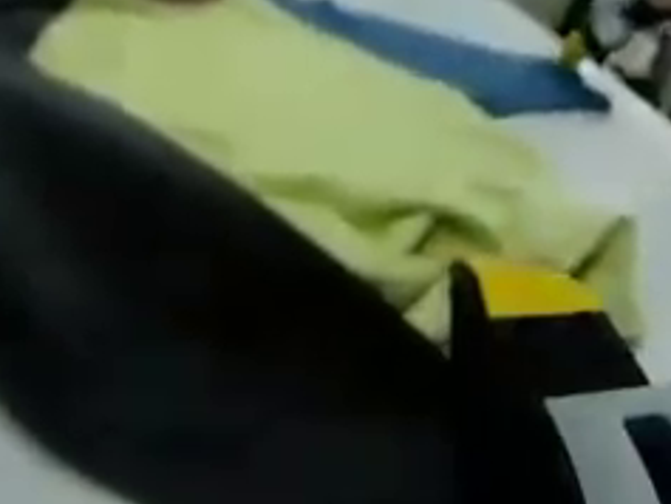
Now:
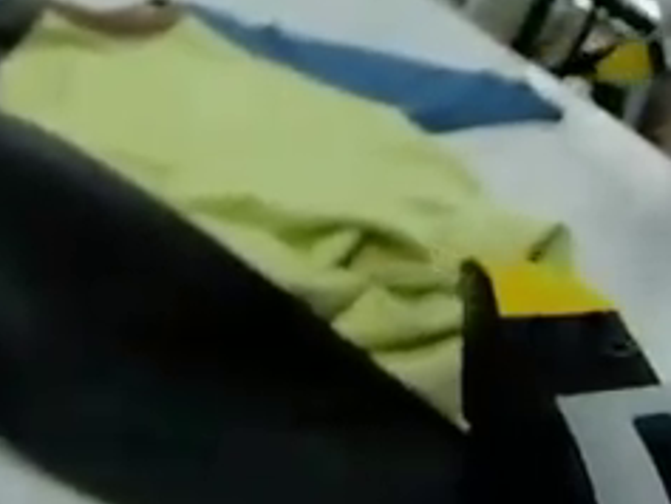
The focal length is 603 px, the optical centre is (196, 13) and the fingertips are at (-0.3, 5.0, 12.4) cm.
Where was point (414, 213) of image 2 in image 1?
[484, 199]
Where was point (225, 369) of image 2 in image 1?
[290, 361]
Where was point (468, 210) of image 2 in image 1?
[536, 198]
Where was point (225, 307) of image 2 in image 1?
[287, 292]
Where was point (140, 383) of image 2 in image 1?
[197, 374]
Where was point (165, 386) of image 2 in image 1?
[225, 378]
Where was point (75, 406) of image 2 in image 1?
[123, 396]
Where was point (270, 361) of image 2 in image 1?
[328, 351]
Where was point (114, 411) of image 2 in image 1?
[160, 400]
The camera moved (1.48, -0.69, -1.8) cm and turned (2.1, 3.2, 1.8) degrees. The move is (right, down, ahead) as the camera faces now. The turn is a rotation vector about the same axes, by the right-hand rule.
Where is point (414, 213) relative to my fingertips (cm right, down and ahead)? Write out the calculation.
Match in image 1: (484, 199)
Lens distortion: too large to triangulate
Estimated depth ~ 25.2 cm
Right of the camera ~ 10.0 cm
Down from the camera ~ 9.2 cm
From the fingertips = (right, down, depth) - fingertips = (10.0, 9.2, 25.2) - (-0.3, 5.0, 12.4) = (10.3, 4.2, 12.8) cm
Would closing now pinch that exact spot? no
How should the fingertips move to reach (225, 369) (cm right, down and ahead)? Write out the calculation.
Match in image 1: (290, 361)
Lens distortion: too large to triangulate
Estimated depth ~ 17.8 cm
Right of the camera ~ 1.0 cm
Down from the camera ~ 12.1 cm
From the fingertips = (right, down, depth) - fingertips = (1.0, 12.1, 17.8) - (-0.3, 5.0, 12.4) = (1.3, 7.1, 5.4) cm
Would closing now pinch that exact spot? no
